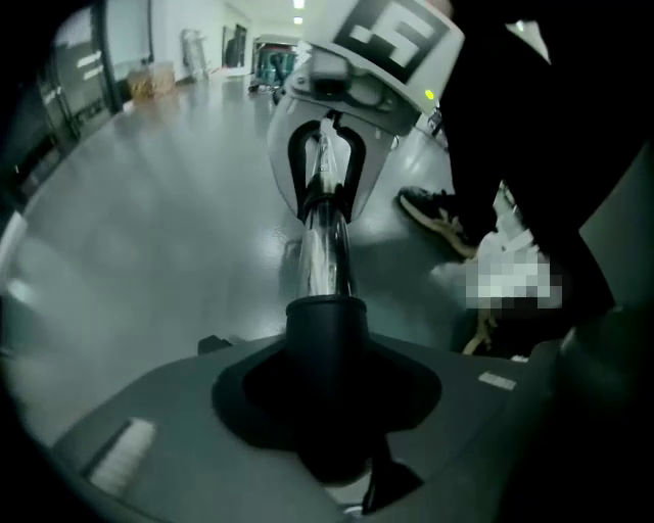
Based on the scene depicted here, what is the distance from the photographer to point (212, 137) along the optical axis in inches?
14.21

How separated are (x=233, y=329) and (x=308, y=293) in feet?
0.526

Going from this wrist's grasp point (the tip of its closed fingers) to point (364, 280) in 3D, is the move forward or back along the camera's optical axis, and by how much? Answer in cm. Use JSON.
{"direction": "forward", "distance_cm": 15.6}

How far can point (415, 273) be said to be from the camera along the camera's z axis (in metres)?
0.308

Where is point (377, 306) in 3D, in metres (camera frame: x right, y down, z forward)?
(0.087, 0.082, 0.249)

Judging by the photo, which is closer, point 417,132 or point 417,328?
point 417,328

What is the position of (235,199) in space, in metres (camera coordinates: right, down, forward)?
(-0.181, -0.119, 0.271)

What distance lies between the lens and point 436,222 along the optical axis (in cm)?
36.9

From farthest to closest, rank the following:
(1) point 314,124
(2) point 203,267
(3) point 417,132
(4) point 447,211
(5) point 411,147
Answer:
(3) point 417,132, (5) point 411,147, (4) point 447,211, (2) point 203,267, (1) point 314,124

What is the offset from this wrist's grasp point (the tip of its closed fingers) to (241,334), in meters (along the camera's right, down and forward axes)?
(-0.119, 0.046, 0.066)

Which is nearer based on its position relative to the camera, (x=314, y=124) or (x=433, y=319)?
(x=314, y=124)

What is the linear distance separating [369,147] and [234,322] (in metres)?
0.253

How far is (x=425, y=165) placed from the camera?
0.707m

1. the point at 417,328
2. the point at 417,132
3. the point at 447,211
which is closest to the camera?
the point at 417,328

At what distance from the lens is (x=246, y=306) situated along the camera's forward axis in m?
0.194

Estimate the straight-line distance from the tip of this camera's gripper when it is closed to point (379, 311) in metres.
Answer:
0.163

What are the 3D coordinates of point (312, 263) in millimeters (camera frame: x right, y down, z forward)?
(-9, 2, 98)

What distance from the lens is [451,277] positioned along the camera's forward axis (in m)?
0.340

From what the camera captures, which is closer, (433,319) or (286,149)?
(286,149)

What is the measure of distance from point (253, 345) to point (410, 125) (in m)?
0.205

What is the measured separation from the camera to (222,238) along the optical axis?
22.8 centimetres

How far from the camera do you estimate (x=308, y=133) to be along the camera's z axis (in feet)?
0.381

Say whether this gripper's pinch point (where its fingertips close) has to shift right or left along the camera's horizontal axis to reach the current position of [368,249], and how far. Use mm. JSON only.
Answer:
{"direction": "right", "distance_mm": 75}

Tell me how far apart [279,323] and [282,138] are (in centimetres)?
21.2

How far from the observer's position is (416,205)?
378 millimetres

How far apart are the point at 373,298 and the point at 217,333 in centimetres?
24.3

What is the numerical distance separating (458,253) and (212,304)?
2.026 feet
